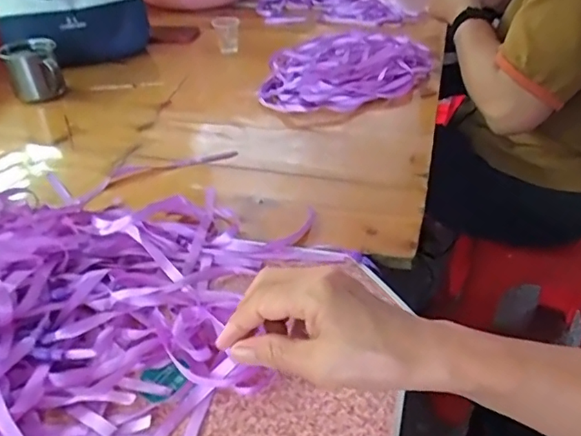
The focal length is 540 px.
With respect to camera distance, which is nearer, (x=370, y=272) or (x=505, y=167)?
(x=370, y=272)

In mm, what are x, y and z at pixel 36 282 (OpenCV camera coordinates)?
(-215, 55, 471)

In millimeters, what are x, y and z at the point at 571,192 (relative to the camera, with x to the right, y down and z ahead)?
(441, -40, 838)

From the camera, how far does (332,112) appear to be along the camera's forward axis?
78.3 cm

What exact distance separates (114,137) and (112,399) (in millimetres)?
452

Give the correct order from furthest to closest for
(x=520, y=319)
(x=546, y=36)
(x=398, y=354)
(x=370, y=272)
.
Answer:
1. (x=520, y=319)
2. (x=546, y=36)
3. (x=370, y=272)
4. (x=398, y=354)

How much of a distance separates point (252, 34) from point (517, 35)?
60.1cm

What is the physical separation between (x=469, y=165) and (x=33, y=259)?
2.273 ft

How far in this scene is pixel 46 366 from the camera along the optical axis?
1.376ft

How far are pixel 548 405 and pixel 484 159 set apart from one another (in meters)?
0.614

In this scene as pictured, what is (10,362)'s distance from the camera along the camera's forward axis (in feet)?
1.361

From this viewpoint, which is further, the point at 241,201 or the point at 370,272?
the point at 241,201

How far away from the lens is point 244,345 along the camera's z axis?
35.8 centimetres

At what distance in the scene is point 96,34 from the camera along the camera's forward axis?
97.0 cm

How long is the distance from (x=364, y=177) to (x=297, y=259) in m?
0.169

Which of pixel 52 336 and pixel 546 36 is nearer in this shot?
pixel 52 336

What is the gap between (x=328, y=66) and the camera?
2.878ft

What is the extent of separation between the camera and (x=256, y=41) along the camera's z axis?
3.779 feet

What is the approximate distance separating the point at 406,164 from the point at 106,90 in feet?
1.662

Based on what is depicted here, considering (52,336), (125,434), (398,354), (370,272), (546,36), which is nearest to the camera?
(398,354)

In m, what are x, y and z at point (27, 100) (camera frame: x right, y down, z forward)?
(-0.409, -0.184, 0.865)

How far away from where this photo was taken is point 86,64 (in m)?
0.992

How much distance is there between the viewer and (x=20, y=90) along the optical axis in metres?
0.863
